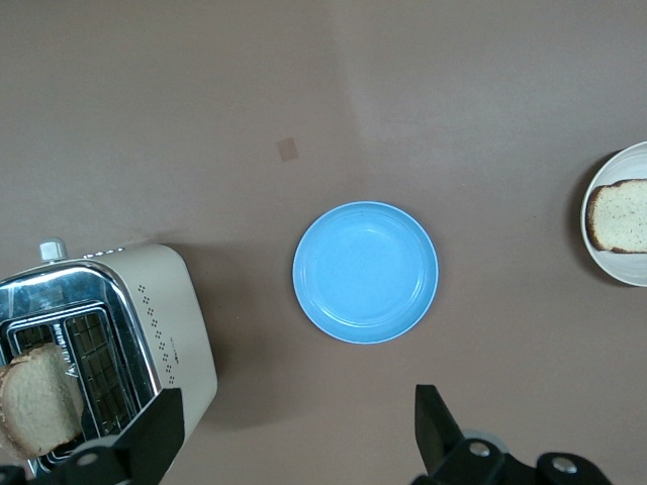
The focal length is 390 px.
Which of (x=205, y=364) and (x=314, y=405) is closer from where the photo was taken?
(x=205, y=364)

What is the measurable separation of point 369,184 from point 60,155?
435 mm

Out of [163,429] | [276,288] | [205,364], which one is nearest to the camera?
[163,429]

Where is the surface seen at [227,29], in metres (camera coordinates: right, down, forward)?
(-0.133, -0.293, 0.524)

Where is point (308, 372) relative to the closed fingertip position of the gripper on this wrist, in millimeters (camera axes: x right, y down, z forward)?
(-16, 123, 411)

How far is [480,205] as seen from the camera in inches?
21.52

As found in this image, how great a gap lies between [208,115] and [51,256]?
0.261m

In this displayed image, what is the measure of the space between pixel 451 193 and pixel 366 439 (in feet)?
1.257

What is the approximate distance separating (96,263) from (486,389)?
0.538 metres

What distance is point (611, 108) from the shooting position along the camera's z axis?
53.0 centimetres

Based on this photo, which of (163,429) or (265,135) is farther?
(265,135)

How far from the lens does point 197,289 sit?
56.3cm

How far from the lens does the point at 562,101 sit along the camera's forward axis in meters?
0.530

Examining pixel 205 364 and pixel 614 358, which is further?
pixel 614 358

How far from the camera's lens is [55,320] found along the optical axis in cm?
38.2

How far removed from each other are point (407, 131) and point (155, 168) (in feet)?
1.163

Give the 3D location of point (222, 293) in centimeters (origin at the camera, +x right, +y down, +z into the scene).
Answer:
(-14.9, 6.7, 56.4)

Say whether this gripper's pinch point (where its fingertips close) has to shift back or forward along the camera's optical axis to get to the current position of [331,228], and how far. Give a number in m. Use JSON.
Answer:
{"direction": "forward", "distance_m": 0.375}

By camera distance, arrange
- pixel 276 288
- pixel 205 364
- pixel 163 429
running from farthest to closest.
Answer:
pixel 276 288 > pixel 205 364 > pixel 163 429

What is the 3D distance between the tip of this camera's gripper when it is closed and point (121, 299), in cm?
28.9

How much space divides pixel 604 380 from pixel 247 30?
0.712 metres

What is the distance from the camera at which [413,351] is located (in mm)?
570

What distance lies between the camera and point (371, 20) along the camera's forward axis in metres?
0.522

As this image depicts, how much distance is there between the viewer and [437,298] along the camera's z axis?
1.842 feet

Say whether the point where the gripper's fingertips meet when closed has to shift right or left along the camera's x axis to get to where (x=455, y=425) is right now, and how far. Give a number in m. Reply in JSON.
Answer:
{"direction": "right", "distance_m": 0.050}

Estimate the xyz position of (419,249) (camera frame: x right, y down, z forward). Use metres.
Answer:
(0.127, 0.003, 0.539)

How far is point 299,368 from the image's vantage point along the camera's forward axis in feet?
1.886
